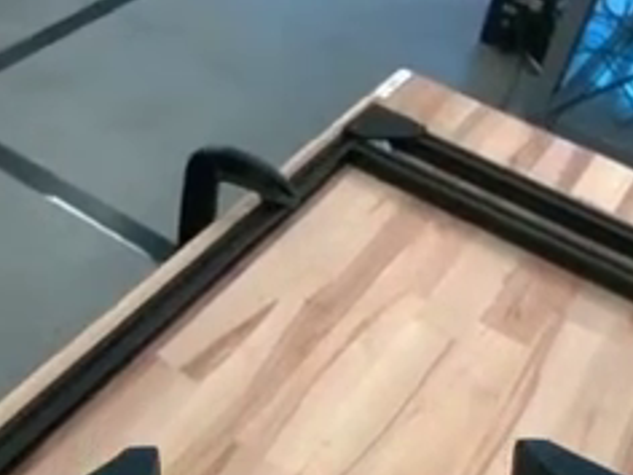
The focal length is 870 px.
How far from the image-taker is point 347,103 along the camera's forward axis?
2.561 metres

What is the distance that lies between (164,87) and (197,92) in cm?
9.3

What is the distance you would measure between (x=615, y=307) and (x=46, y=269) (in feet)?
4.584

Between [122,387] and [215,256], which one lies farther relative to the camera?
[215,256]

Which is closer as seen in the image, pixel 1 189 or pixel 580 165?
pixel 580 165

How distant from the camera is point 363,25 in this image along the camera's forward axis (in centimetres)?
294.5

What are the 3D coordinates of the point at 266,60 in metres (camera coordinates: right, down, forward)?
(-0.154, -0.526, 2.678)

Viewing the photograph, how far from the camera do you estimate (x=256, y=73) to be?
261.6 cm

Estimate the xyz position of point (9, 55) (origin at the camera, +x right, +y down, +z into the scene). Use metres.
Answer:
(-0.881, -0.520, 2.493)

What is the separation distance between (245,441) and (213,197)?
25.7 centimetres

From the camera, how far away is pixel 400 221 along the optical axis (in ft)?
2.588

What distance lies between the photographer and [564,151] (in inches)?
35.36

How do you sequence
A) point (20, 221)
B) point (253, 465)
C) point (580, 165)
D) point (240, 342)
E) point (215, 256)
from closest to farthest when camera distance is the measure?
point (253, 465)
point (240, 342)
point (215, 256)
point (580, 165)
point (20, 221)

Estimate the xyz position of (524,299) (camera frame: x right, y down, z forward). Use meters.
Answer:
(0.172, 0.053, 0.737)

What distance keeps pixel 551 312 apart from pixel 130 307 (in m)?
0.344

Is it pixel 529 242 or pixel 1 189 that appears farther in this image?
pixel 1 189

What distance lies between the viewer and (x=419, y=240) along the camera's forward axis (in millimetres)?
773

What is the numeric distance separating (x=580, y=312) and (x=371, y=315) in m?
0.180

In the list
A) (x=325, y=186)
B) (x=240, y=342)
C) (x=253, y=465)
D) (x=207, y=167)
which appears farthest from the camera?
(x=325, y=186)

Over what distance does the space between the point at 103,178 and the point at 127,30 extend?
0.743 m

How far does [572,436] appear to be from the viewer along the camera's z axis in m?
0.633

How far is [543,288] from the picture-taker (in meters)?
0.750

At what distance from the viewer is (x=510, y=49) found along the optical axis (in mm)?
2951
